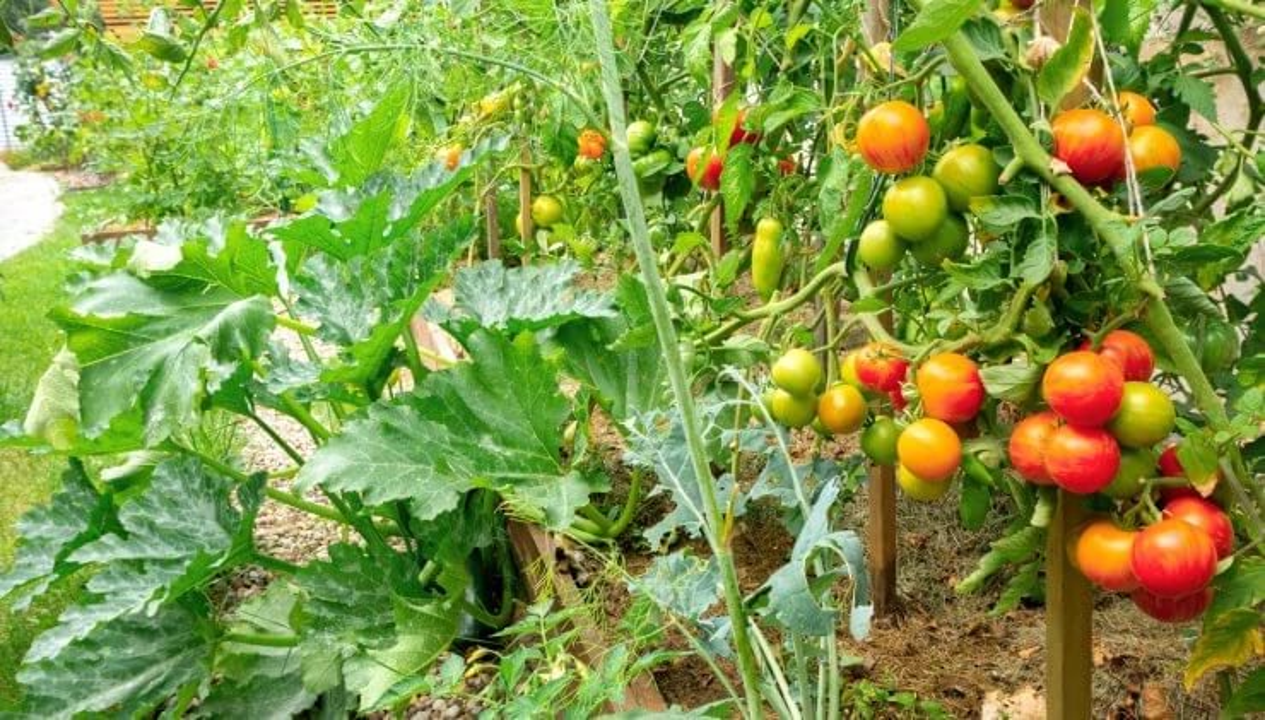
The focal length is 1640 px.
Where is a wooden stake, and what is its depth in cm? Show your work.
Pixel: (717, 101)
Opposite edges: (718, 50), (718, 255)
Size in the image = 255 - 50 = 205 px
Actual size: about 26.1 cm
Depth = focal length * actual size / size in the image = 1640 * 26.1 / 205 = 208.8 cm
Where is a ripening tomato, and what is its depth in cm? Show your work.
Pixel: (1082, 389)
Opposite edges: (1043, 377), (1118, 399)
Size in the image = sqrt((1118 - 1043)^2 + (399 - 377)^2) = 78 px
Actual size: about 5.9 cm
Depth = focal length * actual size / size in the image = 1640 * 5.9 / 78 = 124.1 cm
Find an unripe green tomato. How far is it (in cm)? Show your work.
Pixel: (766, 257)
Opposite edges: (764, 300), (768, 218)
Size in the image = sqrt((768 - 764)^2 + (300 - 218)^2) = 82 px
Actual size: about 9.2 cm
Depth = focal length * actual size / size in the image = 1640 * 9.2 / 82 = 184.0 cm
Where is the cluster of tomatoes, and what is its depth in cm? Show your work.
Pixel: (1118, 467)
Opposite edges: (1067, 354), (1187, 618)
Size in the image = sqrt((1187 - 1067)^2 + (618 - 354)^2) = 290 px
Actual size: about 22.0 cm
Depth = focal length * actual size / size in the image = 1640 * 22.0 / 290 = 124.4 cm
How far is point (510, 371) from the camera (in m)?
1.896
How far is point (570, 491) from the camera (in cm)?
183.6
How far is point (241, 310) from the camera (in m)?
1.811
